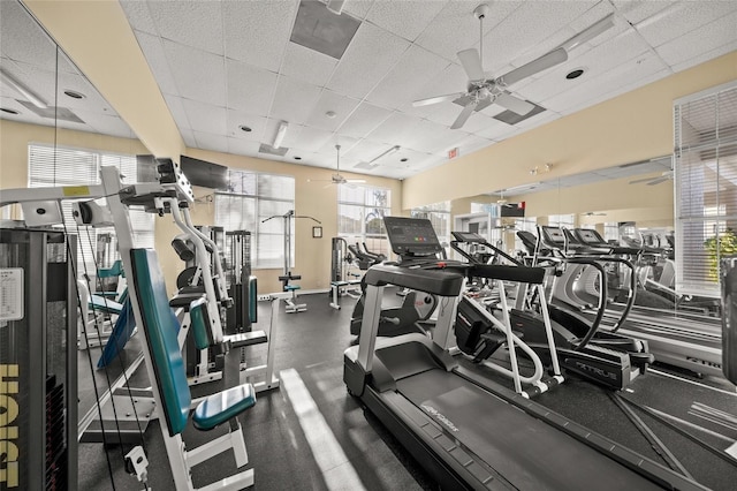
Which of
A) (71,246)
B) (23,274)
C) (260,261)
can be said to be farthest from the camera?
(260,261)

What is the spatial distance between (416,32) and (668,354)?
13.5 feet

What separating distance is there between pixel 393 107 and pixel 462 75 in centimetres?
114

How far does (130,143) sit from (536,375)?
422 cm

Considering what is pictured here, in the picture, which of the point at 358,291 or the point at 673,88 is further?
the point at 358,291

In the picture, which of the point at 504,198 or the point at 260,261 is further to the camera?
the point at 260,261

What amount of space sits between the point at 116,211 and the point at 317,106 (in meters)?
3.78

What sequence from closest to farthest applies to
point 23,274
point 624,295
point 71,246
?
point 23,274
point 71,246
point 624,295

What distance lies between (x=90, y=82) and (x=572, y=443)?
12.9ft

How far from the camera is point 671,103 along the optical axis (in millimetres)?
3393

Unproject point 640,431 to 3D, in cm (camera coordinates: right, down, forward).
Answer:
(184, 126, 189)

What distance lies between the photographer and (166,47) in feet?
9.87

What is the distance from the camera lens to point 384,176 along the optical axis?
27.3 feet

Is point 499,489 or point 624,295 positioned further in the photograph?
point 624,295

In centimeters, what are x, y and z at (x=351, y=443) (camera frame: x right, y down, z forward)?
(-11, 126, 178)

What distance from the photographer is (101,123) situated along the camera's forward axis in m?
2.17

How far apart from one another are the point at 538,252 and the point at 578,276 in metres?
1.09

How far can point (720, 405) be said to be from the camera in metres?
2.24

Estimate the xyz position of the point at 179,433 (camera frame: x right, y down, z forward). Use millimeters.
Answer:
(-810, 805, 1197)

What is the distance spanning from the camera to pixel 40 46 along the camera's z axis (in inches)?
60.6

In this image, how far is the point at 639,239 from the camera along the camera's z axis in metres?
3.69

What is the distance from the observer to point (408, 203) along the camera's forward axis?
27.3ft

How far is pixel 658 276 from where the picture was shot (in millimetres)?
3619
